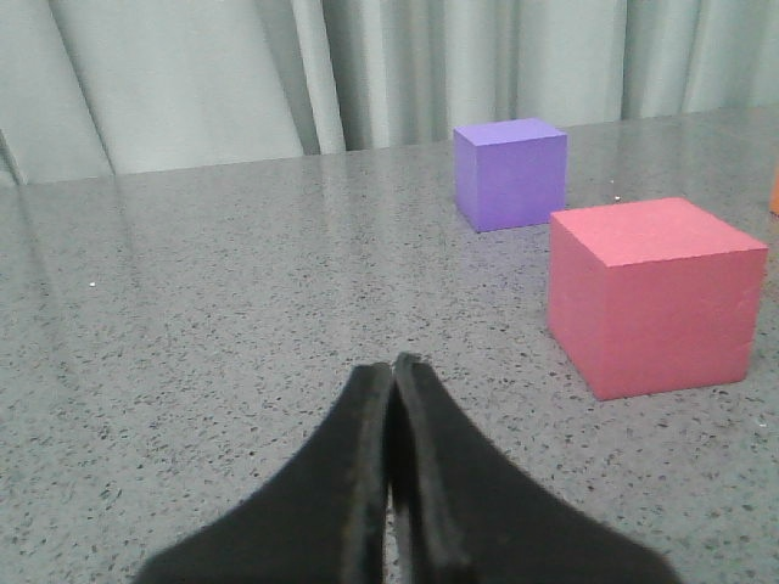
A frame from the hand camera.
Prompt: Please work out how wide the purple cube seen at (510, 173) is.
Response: 3.3 inches

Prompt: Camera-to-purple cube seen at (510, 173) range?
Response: Approximately 15.2 inches.

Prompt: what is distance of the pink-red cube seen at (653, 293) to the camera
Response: Maybe 8.6 inches.

